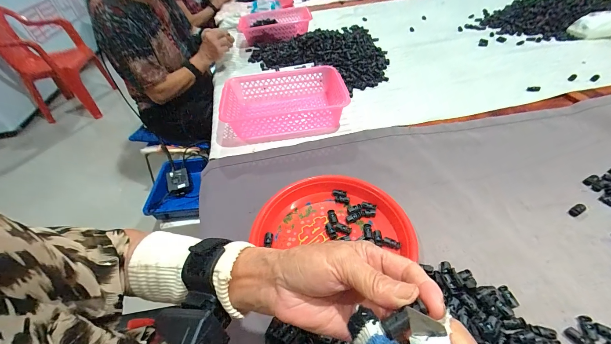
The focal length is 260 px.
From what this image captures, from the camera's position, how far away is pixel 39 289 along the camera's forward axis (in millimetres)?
200

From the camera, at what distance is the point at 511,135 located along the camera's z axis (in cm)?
59.9

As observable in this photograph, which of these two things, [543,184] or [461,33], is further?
[461,33]

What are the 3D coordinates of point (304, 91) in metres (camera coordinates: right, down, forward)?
(-0.003, -0.239, 0.781)

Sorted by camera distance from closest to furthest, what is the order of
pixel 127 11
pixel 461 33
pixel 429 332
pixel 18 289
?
pixel 429 332 < pixel 18 289 < pixel 127 11 < pixel 461 33

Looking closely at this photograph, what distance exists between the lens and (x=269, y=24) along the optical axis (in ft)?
3.54

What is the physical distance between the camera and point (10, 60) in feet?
5.03

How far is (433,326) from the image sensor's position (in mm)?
143

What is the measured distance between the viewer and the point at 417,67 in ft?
2.86

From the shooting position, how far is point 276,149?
61.8 cm

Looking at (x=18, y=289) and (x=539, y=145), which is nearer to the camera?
(x=18, y=289)

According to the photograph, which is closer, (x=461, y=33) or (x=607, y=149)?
(x=607, y=149)

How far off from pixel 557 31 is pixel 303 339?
1.31 metres

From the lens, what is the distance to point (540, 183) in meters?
0.50

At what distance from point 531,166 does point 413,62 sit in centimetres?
52.3

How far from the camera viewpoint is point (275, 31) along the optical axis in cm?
111.5

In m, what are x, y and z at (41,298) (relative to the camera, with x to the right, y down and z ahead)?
(-0.203, 0.097, 0.201)

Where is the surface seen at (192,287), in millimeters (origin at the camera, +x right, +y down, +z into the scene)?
(-99, 101, 230)

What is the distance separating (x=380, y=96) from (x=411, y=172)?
0.32 m

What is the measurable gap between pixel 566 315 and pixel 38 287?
57.2cm

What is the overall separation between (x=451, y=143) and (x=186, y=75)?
2.741ft

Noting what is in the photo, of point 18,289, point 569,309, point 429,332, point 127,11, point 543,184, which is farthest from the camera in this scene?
point 127,11

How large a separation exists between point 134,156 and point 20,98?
2.287 ft
